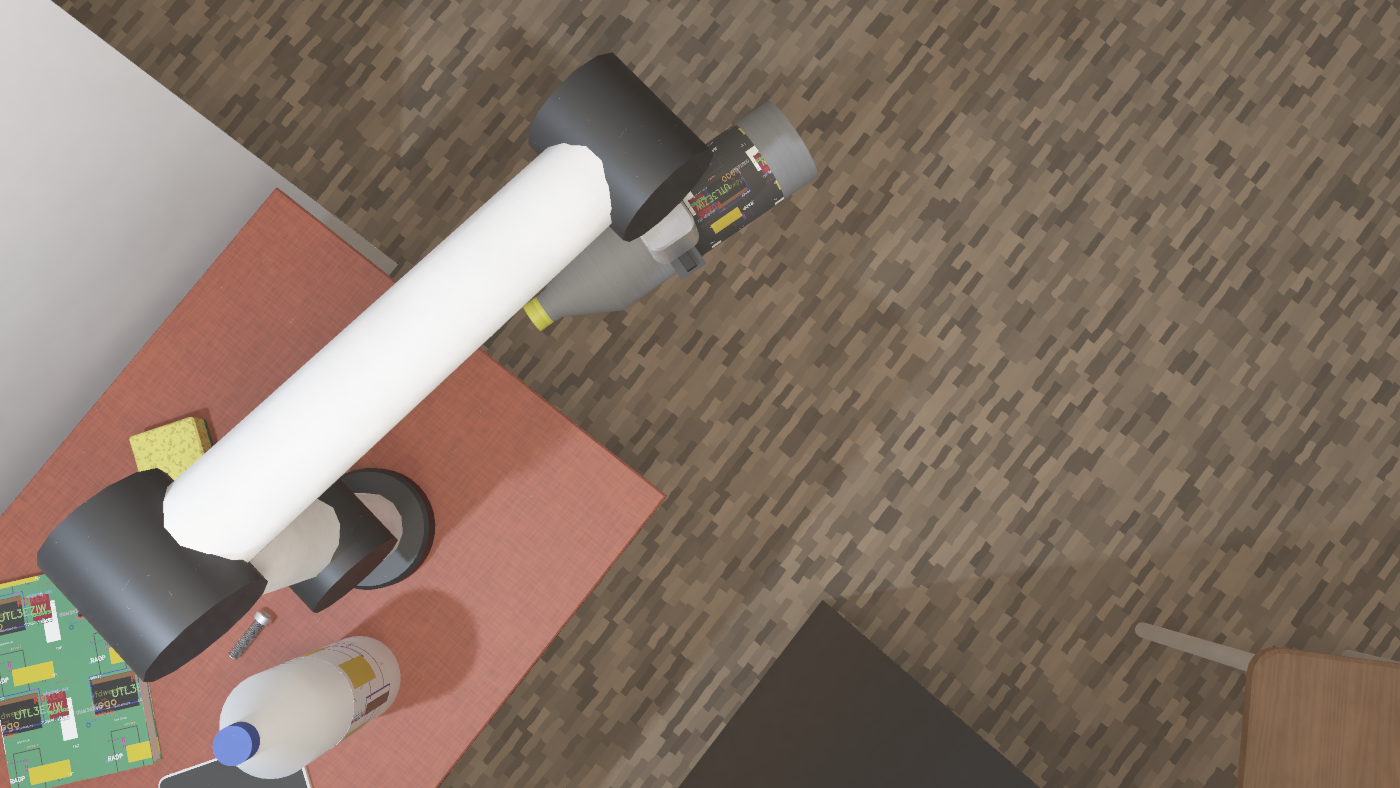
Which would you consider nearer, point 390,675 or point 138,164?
point 390,675

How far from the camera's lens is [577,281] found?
3.486 ft

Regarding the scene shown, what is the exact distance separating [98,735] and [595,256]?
707 millimetres

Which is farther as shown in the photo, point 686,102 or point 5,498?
point 686,102

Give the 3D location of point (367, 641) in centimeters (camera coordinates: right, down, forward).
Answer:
(-34.0, 25.3, 113.7)

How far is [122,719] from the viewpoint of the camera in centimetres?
113.4

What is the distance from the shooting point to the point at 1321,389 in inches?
82.26

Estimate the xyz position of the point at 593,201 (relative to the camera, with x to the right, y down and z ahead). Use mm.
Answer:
(-76, -138, 794)

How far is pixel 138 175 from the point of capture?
1.261 m

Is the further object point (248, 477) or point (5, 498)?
point (5, 498)

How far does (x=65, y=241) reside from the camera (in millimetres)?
1229

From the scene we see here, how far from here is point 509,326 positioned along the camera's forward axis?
2.104 metres

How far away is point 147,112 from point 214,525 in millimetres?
688

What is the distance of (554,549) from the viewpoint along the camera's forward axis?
3.830 ft

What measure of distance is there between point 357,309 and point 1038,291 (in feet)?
4.488

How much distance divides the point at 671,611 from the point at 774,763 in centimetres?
61.2

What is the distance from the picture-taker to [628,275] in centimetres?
105.9

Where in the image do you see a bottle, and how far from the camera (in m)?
[717, 208], 1.054 m
